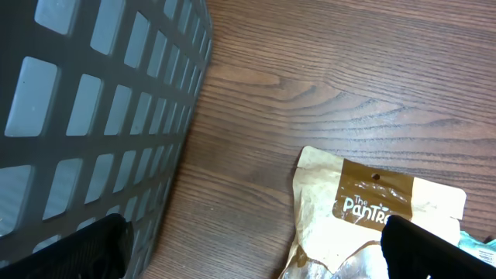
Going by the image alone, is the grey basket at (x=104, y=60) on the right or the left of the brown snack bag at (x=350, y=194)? Left
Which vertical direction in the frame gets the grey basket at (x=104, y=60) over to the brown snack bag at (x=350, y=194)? Down
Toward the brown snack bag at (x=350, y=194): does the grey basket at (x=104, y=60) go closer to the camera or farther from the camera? Farther
